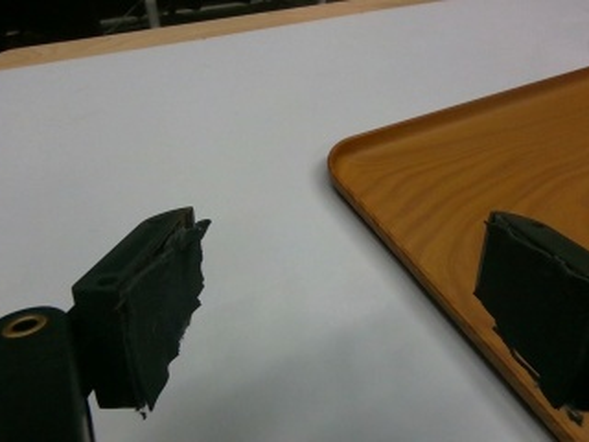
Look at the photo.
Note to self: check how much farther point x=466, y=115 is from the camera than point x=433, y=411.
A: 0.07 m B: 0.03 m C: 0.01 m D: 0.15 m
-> D
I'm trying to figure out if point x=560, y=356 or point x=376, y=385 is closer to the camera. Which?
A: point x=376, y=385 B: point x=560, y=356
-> B
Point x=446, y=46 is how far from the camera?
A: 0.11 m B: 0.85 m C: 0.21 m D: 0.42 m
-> D
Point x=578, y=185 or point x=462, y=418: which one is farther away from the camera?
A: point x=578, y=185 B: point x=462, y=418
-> A
